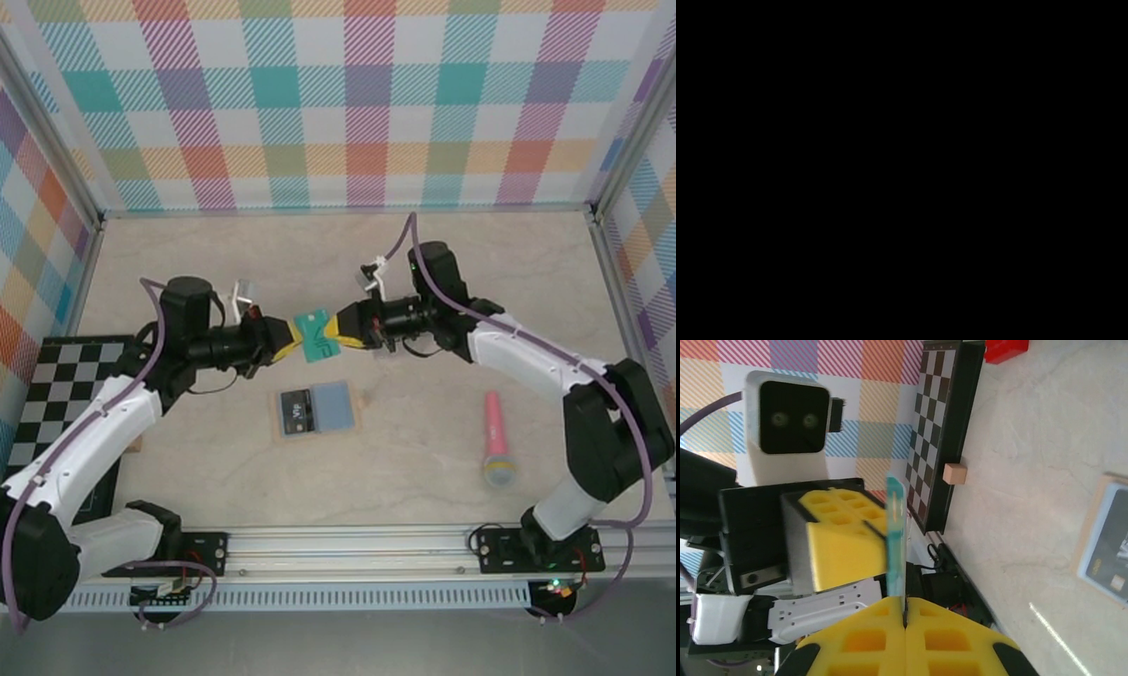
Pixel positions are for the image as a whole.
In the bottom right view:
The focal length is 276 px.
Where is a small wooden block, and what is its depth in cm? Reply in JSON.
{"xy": [954, 474], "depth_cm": 47.8}
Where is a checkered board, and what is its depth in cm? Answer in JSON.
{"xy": [942, 432], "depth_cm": 47.9}
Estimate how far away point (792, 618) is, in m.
0.41
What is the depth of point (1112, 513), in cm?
23.2
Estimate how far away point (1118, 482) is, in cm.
23.4
